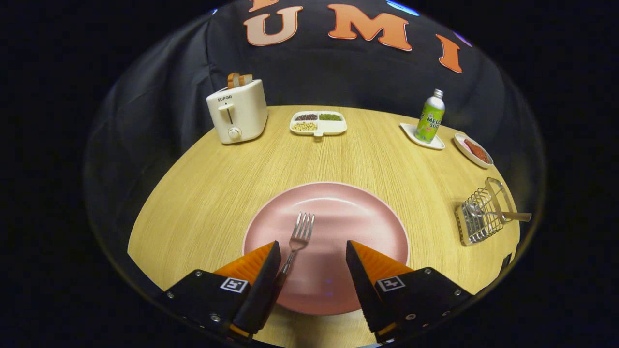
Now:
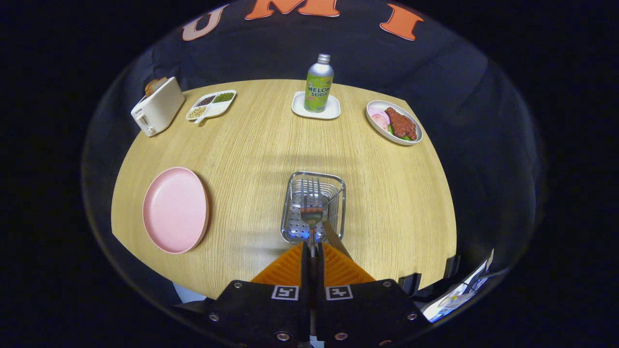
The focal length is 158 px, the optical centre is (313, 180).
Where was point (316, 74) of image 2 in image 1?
[436, 107]
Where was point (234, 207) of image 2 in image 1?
[417, 230]
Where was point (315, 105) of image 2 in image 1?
[430, 136]
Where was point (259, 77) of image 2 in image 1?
[342, 106]
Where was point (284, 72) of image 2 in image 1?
[367, 104]
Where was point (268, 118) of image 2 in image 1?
[395, 144]
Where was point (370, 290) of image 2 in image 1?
on the gripper
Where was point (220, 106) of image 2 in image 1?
[334, 125]
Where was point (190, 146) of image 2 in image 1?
[317, 162]
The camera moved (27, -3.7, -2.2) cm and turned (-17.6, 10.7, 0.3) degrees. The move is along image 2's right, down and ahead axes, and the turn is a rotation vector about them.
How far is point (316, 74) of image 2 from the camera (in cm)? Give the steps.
Same point in image 1: (436, 107)
Lens distortion: too large to triangulate
Depth by eye: about 27.5 cm
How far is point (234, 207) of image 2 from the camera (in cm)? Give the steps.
Same point in image 1: (417, 230)
Lens distortion: too large to triangulate
Depth by eye: about 26.7 cm
